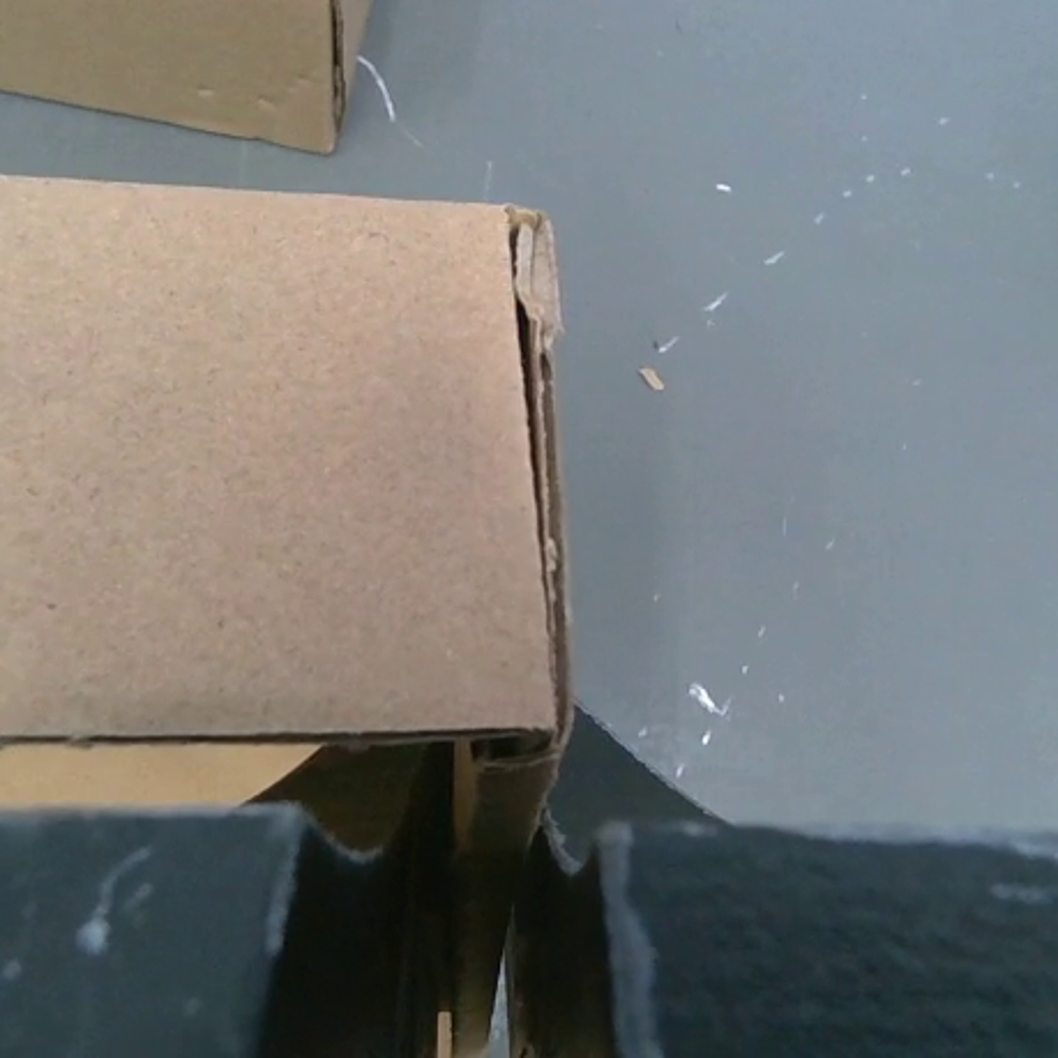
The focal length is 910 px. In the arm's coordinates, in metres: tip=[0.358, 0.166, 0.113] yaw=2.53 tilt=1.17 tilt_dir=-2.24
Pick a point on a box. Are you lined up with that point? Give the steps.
Box: at (215, 42)
Spot straight below the gripper: (486, 635)
Offset right in the picture ~ -0.068 m
Offset up in the picture ~ 0.163 m
Picture right, in the arm's axes = (cos(yaw), sin(yaw)) = (cos(2.53), sin(2.53)) = (-0.819, 0.574)
Picture up, in the arm's axes = (-sin(yaw), cos(yaw)) = (-0.574, -0.819)
Move = offset right * picture right + offset up * picture up = -0.068 * (-0.819, 0.574) + 0.163 * (-0.574, -0.819) = (-0.038, -0.173) m
Goal = tip + move = (0.358, 0.166) + (-0.038, -0.173) = (0.320, -0.007) m
Length of the move = sqrt((-0.038)**2 + (-0.173)**2) = 0.177 m
Lined up (within 0.02 m)? 0.177 >= 0.02, so no
